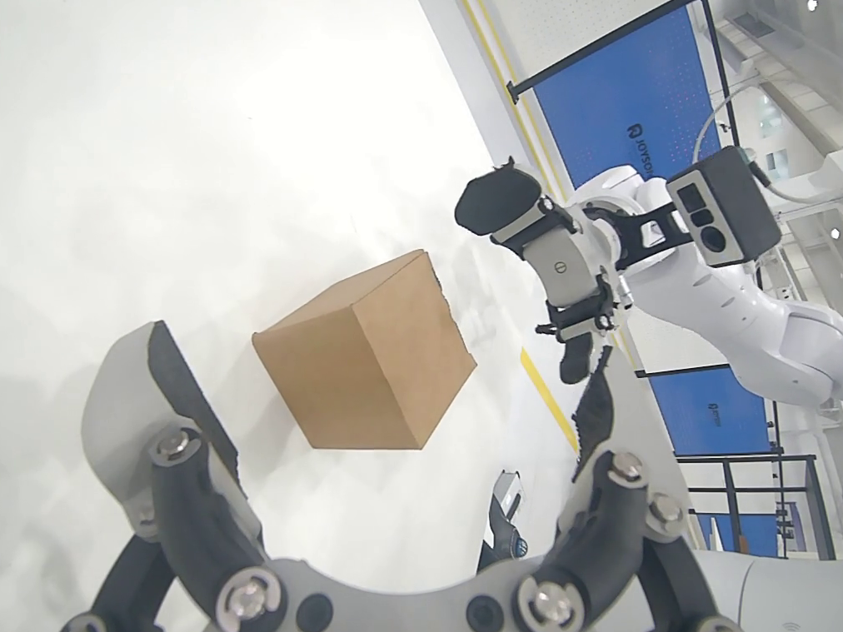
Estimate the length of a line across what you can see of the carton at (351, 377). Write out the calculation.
Real size ≈ 10.9 cm
Opposite edges: (287, 406), (458, 330)
Size in the image = √((458 - 287)² + (406 - 330)²) = 187 px
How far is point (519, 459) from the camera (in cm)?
181.4
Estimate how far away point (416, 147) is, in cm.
41.4
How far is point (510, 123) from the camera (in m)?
2.698
